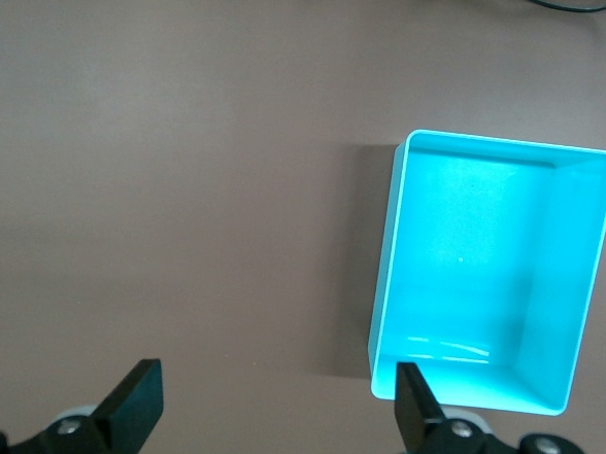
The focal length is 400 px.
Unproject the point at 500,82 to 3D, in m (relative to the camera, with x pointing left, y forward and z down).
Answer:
(-0.262, 0.521, -0.191)

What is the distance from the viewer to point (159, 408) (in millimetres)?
147

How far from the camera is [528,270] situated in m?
0.550

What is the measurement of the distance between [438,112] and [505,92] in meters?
0.093

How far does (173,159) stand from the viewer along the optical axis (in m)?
0.544

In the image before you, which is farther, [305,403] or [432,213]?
[305,403]

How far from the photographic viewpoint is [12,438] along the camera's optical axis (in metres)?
0.609

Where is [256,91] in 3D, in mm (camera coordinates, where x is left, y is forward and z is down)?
(62, 529, -181)

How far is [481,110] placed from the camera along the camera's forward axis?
1.726 ft

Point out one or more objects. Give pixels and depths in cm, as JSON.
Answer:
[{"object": "bin", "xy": [583, 286], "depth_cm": 44.1}]

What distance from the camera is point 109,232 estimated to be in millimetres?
561

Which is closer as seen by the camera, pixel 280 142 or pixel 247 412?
pixel 280 142

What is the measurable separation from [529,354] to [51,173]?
70.1 centimetres

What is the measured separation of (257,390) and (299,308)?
0.143 metres

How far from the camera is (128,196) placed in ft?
1.813

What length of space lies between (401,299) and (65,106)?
1.742ft

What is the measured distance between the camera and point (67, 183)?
0.552 m
